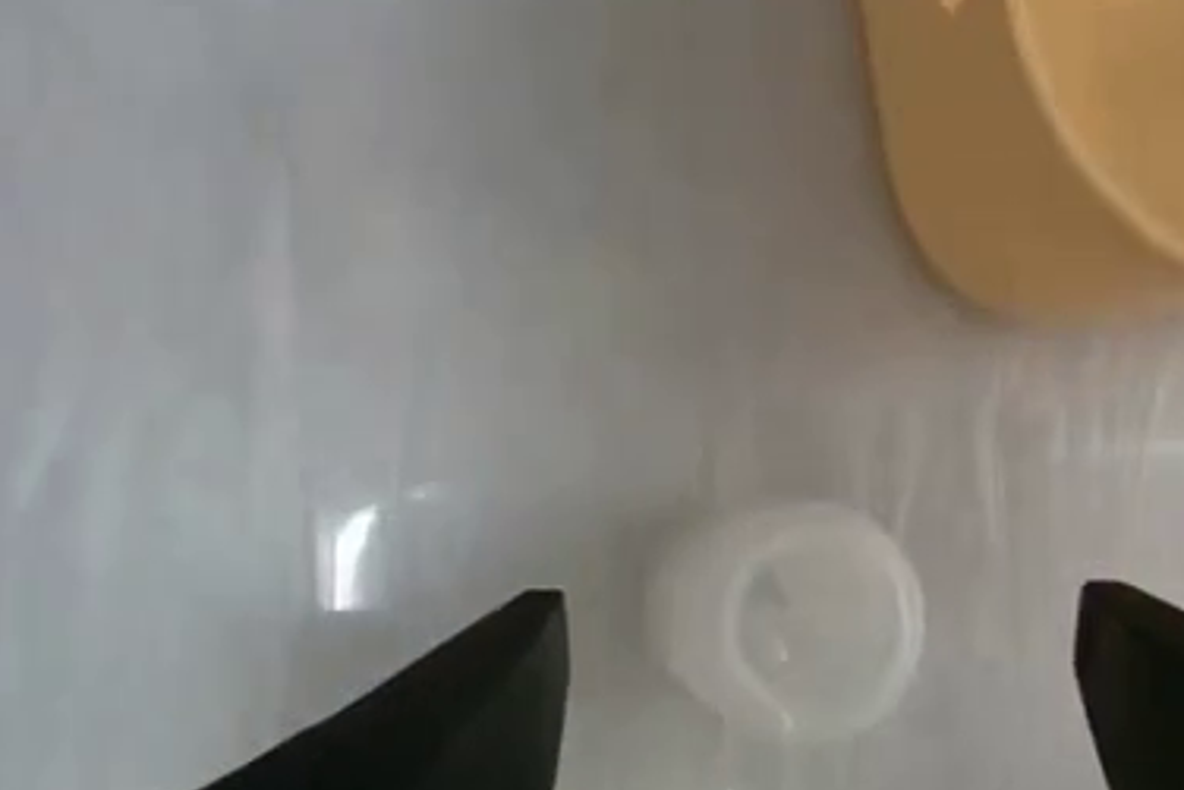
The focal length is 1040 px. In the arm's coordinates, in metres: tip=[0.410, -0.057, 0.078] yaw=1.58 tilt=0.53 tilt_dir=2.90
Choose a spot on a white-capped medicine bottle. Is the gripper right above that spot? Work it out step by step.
White-capped medicine bottle: at (788, 621)
Where the gripper would land: (739, 638)
Offset right in the image ≈ 0.009 m
Offset up in the image ≈ 0.003 m
Image right, in the arm's axes = (cos(yaw), sin(yaw)) = (cos(1.58), sin(1.58)) = (-0.009, 1.000)
Image up, in the arm's axes = (-sin(yaw), cos(yaw)) = (-1.000, -0.009)
Move = offset right * image right + offset up * image up = 0.009 * (-0.009, 1.000) + 0.003 * (-1.000, -0.009) = (-0.003, 0.009) m
New position = tip + move = (0.410, -0.057) + (-0.003, 0.009) = (0.407, -0.048) m
Length of the move = sqrt((-0.003)^2 + 0.009^2) = 0.009 m
Lined up (within 0.02 m)? 0.009 < 0.02, so yes
